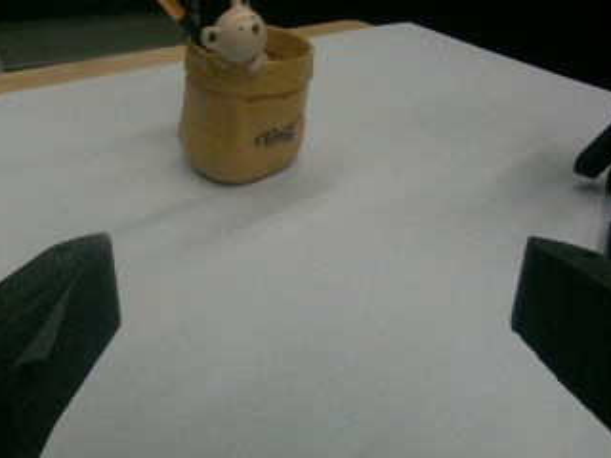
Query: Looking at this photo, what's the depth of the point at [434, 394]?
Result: Close to 176 mm.
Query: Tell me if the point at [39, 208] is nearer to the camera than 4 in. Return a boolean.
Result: false
